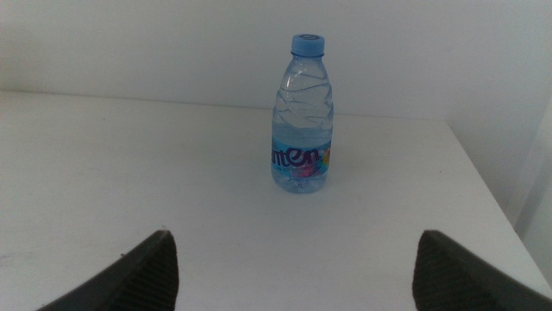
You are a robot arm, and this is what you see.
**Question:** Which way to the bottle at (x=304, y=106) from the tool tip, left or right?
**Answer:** The bottle at (x=304, y=106)? right.

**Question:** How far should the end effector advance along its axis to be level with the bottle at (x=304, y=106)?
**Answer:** Close to 28.3 cm.

